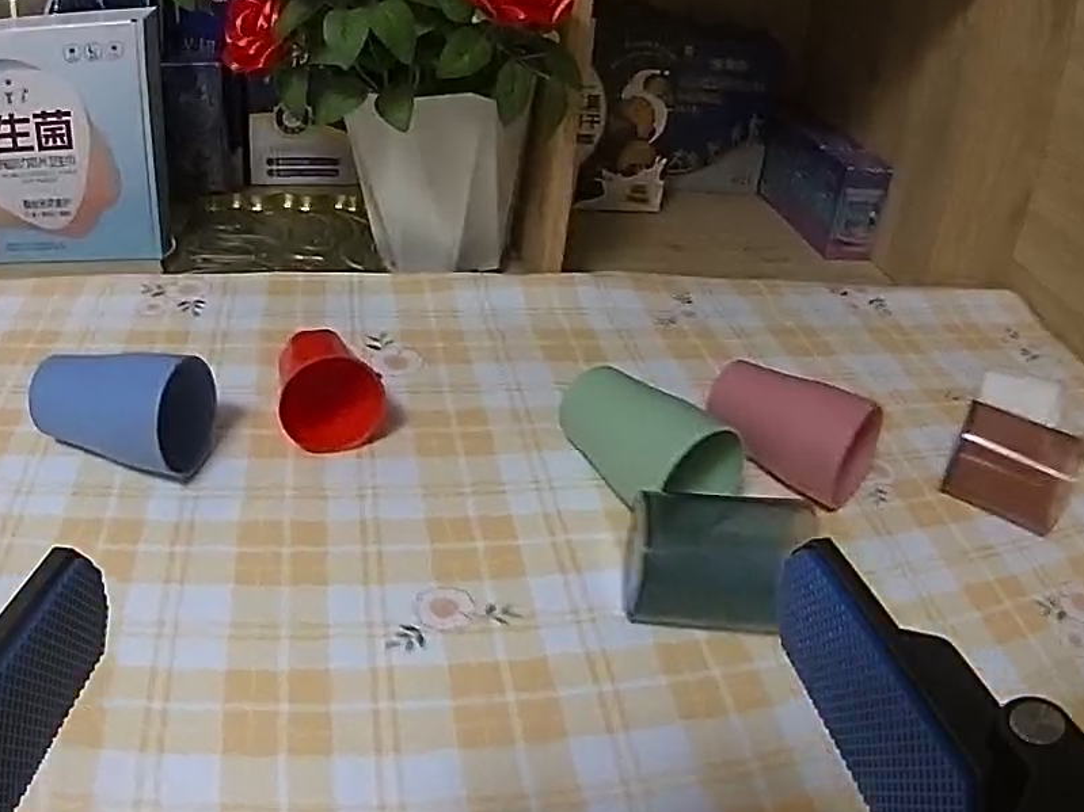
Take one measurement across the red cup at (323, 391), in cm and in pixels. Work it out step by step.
Real size ~ 6.6 cm
Edge pixels: (280, 391), (384, 391)
Size in pixels = 384 - 280 = 104 px
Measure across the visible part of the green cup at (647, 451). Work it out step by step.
Real size ~ 6.7 cm
Edge pixels: (625, 502), (672, 396)
Size in pixels = sqrt((672 - 625)**2 + (502 - 396)**2) = 116 px
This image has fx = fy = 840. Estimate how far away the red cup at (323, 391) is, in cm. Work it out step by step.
Distance from the camera = focal length * real size / size in pixels = 840 * 6.6 / 104 = 53.3 cm
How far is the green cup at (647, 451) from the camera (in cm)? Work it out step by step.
Distance from the camera = focal length * real size / size in pixels = 840 * 6.7 / 116 = 48.5 cm
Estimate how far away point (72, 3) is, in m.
0.758
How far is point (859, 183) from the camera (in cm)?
83.8
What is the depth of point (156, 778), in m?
0.309
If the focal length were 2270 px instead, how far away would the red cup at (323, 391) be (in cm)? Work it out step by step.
Distance from the camera = focal length * real size / size in pixels = 2270 * 6.6 / 104 = 144.1 cm
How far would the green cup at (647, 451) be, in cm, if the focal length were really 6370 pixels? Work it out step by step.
Distance from the camera = focal length * real size / size in pixels = 6370 * 6.7 / 116 = 367.9 cm
